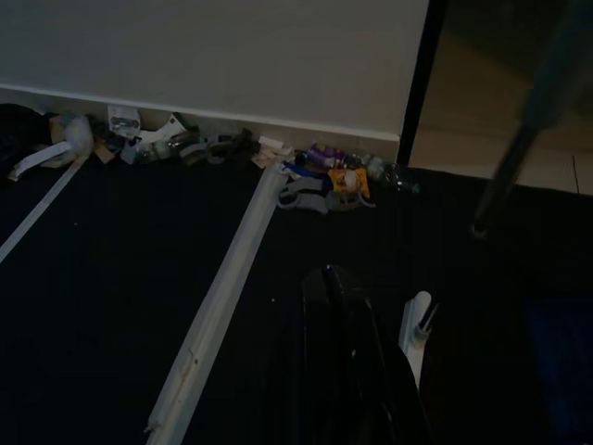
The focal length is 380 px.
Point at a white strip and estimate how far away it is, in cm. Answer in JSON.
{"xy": [176, 405], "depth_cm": 46.0}
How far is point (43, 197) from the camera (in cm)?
67.5
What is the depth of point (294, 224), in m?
0.60
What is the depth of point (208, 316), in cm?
52.2
